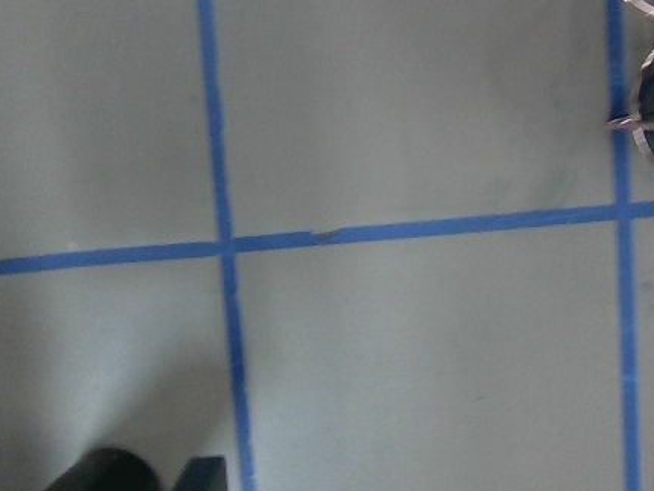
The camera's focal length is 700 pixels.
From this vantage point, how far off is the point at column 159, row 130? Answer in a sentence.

In camera coordinates, the point at column 159, row 130 has a depth of 44.2cm.

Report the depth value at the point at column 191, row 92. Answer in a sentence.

By my estimate, the point at column 191, row 92 is 43.6cm from the camera.

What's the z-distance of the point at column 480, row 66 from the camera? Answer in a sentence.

The photo places the point at column 480, row 66 at a depth of 41.2cm.

